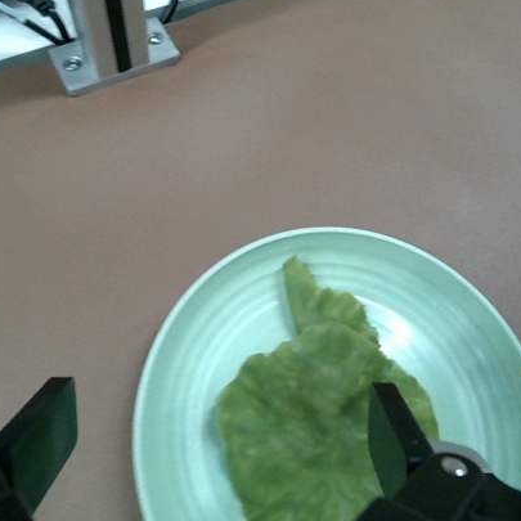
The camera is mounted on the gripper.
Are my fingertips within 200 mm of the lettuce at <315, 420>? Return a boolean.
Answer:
true
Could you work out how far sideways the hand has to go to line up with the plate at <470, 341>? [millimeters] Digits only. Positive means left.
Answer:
-125
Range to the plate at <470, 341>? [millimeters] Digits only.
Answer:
265
